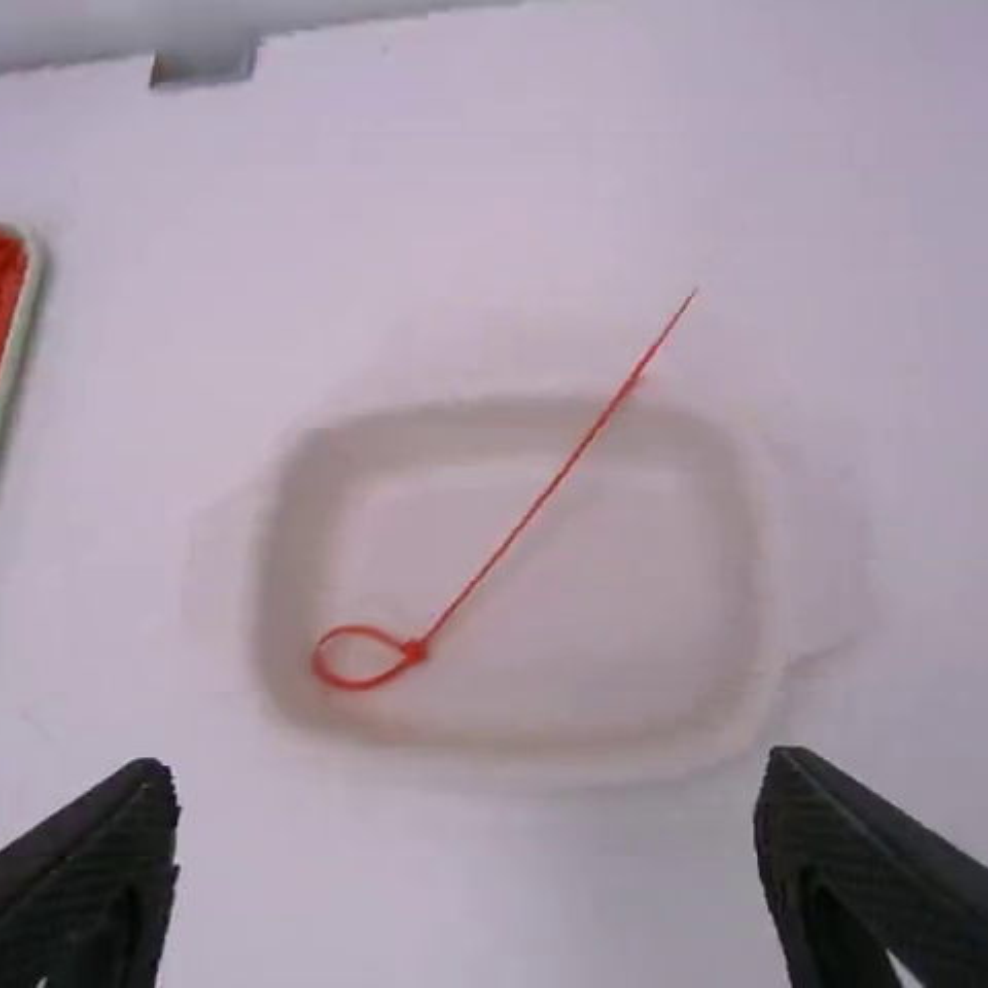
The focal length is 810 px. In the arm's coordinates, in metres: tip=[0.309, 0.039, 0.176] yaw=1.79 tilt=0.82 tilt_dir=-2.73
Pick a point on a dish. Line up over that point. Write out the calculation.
Dish: pixel (523, 748)
Going straight down, the gripper lands at: (593, 795)
Offset right in the picture ≈ -0.023 m
Offset up in the picture ≈ 0.016 m
Picture right, in the arm's axes = (cos(yaw), sin(yaw)) = (cos(1.79), sin(1.79)) = (-0.217, 0.976)
Picture up, in the arm's axes = (-sin(yaw), cos(yaw)) = (-0.976, -0.217)
Move = offset right × picture right + offset up × picture up = -0.023 × (-0.217, 0.976) + 0.016 × (-0.976, -0.217) = (-0.011, -0.026) m
Target = tip + move = (0.309, 0.039) + (-0.011, -0.026) = (0.298, 0.013) m
Distance to move = √((-0.011)² + (-0.026)²) = 0.028 m
Already lined up (within 0.02 m)? 0.028 ≥ 0.02, so no
